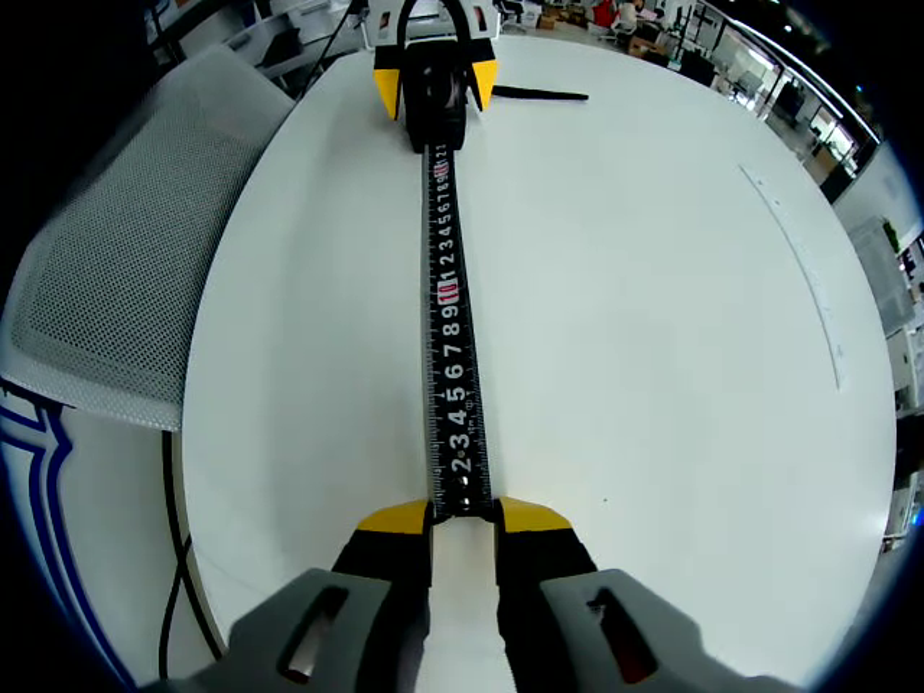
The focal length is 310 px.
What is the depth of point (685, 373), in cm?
14.0
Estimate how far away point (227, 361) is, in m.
0.15
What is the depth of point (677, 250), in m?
0.16
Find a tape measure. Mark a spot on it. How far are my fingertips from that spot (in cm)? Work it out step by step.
Where the fingertips would meet: at (476, 496), depth ≈ 12.5 cm
Tape measure: at (456, 448), depth ≈ 12.5 cm
Forward = object depth - fingertip depth = 12.5 - 12.5 = 0.0 cm
Right of the fingertips ≈ -0.9 cm
Down from the fingertips ≈ -2.3 cm
Total distance = sqrt(forward^2 + right^2 + down^2) = sqrt(0.0^2 + (-0.9)^2 + (-2.3)^2) = 2.5 cm
